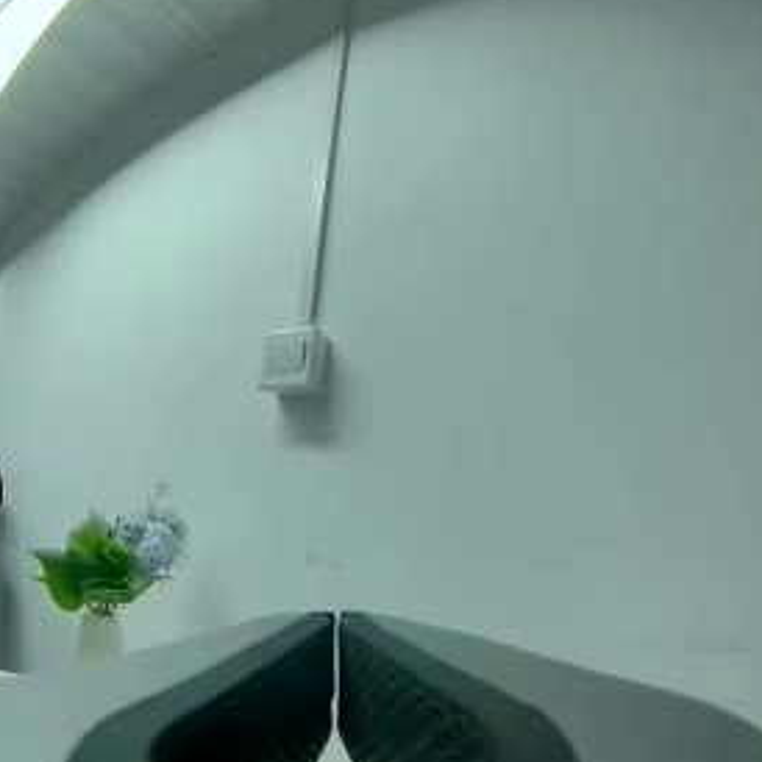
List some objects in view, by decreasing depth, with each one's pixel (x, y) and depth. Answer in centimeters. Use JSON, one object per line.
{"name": "white wall switch box", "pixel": [296, 360], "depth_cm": 57.2}
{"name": "white vase", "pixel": [98, 638], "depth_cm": 46.8}
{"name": "flower bouquet", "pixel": [104, 568], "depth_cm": 45.2}

